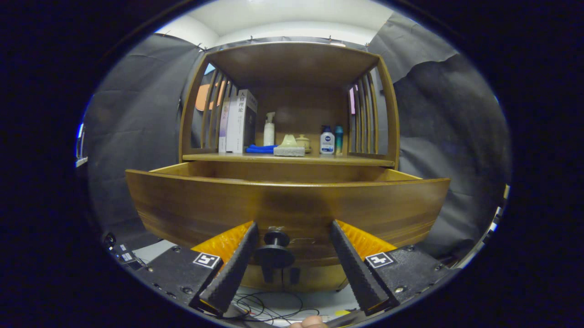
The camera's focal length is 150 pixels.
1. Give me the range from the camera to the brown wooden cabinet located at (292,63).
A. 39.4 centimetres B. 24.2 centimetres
A.
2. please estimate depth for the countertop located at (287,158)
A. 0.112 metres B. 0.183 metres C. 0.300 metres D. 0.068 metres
C.
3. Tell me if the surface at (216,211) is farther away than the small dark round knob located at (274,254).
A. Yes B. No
A.
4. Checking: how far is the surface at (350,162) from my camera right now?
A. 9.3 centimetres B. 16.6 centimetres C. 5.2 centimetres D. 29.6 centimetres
D.
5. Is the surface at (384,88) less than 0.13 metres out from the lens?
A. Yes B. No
B.
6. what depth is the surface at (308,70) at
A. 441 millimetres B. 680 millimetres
A.
